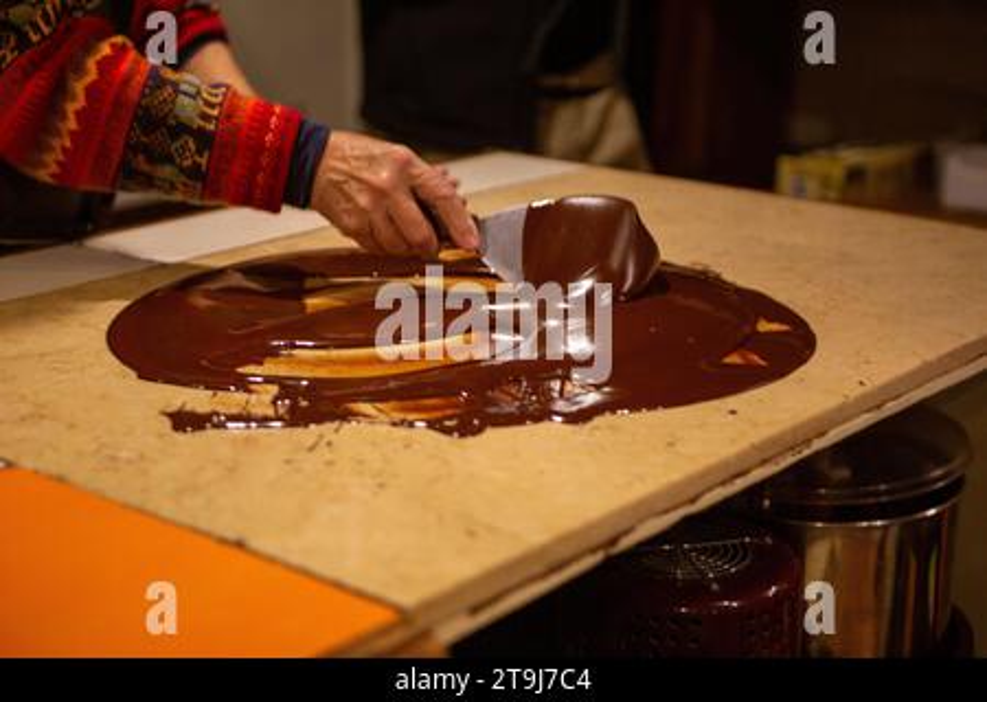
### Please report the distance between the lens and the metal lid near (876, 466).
5.5 ft

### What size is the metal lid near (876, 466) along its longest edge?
0.5 ft

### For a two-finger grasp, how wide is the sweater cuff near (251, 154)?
0.3 ft

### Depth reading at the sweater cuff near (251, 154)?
5.4 ft

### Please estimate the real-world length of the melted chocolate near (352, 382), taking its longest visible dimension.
1.6 ft

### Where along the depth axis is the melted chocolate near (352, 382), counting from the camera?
4.8 ft

